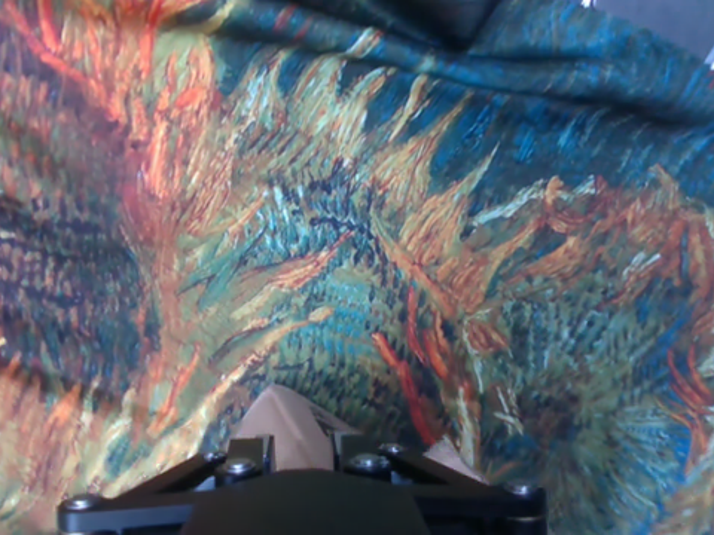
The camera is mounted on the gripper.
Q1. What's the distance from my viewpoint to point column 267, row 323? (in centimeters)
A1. Roughly 41.9 cm

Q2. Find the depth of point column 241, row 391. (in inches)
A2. Roughly 16.6 in

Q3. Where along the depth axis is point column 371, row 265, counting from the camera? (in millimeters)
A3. Roughly 436 mm

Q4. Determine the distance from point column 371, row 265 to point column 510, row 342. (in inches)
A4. Roughly 5.0 in

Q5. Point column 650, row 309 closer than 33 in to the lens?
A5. Yes

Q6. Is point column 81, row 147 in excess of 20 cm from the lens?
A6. Yes

